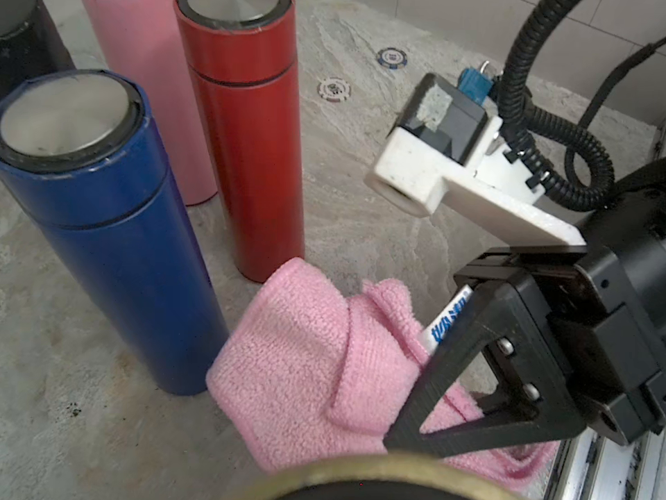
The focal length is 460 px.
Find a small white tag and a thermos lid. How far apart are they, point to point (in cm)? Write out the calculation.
Small white tag: at (436, 329), depth ≈ 20.1 cm
Thermos lid: at (71, 118), depth ≈ 18.7 cm
Offset in the image plane ≈ 17.0 cm
Depth offset = 20.1 - 18.7 = 1.4 cm
Total distance = √(offset in the image plane² + depth offset²) = √(17.0² + 1.4²) = 17.1 cm
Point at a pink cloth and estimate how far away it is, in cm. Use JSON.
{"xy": [316, 369], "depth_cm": 19.4}
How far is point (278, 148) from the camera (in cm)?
29.6
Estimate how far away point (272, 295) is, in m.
0.194
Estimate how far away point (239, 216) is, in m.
0.343
